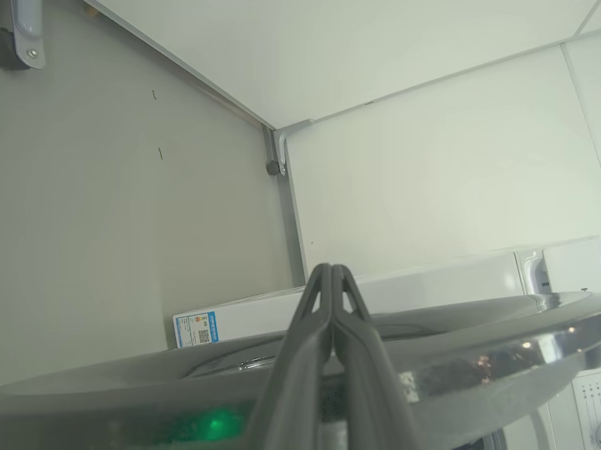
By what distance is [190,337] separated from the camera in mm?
624

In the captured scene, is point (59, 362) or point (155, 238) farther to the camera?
point (155, 238)

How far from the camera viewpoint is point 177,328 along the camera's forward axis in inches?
25.13

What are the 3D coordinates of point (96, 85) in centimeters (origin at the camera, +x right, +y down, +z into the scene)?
(-42.8, -29.4, 66.7)

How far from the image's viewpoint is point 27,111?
0.529m

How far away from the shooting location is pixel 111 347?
1.823 feet

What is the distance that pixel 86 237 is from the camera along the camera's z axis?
570 millimetres

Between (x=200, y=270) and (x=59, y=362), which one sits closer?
(x=59, y=362)

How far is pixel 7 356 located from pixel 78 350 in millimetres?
97

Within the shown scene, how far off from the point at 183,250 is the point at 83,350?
299mm

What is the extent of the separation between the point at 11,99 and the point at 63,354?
0.415 meters

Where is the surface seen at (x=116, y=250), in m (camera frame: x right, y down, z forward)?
(-0.350, 0.050, 0.616)

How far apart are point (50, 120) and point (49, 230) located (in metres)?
0.202

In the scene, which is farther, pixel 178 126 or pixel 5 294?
pixel 178 126

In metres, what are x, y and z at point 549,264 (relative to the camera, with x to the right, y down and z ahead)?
(0.336, 0.055, 0.391)

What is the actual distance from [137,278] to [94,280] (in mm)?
87

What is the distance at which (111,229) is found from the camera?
24.32 inches

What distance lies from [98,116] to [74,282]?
0.344 m

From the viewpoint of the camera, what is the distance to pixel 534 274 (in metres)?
0.400

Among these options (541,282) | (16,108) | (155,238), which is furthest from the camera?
(155,238)

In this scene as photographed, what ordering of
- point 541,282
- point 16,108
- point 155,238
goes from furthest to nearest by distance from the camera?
point 155,238 > point 16,108 > point 541,282

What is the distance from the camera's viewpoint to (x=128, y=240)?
2.122ft

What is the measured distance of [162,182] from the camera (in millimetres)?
770
